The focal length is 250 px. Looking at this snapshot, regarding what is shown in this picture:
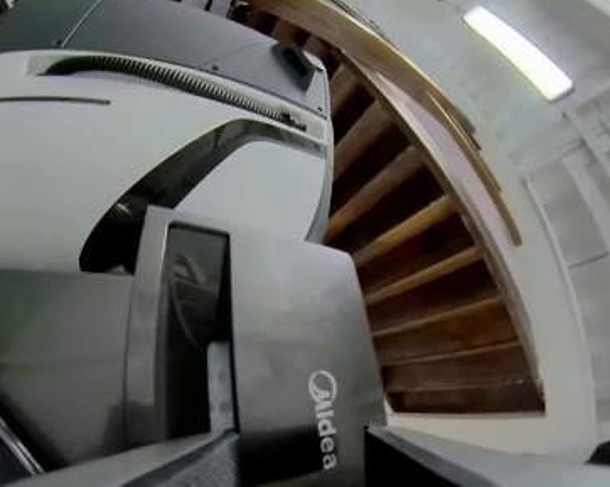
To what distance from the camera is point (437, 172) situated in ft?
3.574

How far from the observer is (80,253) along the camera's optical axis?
0.988 ft

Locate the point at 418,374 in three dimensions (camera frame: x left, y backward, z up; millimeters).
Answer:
(-844, -1579, -915)

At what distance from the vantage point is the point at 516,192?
1292 mm

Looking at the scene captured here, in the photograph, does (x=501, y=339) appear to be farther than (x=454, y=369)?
No

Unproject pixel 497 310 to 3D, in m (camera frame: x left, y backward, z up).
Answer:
(-1.031, -1.136, -0.305)

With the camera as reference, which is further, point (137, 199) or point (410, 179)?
point (410, 179)

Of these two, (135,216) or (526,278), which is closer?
(135,216)

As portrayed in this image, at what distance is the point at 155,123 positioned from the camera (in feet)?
1.212

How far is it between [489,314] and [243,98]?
1455 millimetres

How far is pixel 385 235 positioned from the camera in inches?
54.51

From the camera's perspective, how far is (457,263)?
1205mm

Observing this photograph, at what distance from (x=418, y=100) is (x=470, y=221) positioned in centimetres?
80.9

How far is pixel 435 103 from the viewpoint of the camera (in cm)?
135.3

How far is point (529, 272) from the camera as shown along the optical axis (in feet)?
3.735

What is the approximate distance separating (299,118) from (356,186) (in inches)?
36.99

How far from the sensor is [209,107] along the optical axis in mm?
426

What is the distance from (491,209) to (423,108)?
701 mm

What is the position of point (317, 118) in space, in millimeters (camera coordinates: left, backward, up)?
(-29, -573, 283)

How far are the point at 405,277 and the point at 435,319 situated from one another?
1.011ft

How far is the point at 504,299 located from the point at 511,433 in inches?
31.45

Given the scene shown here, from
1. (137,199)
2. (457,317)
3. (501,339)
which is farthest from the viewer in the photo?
(457,317)

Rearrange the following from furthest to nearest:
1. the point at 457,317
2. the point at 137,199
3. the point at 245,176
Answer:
1. the point at 457,317
2. the point at 245,176
3. the point at 137,199
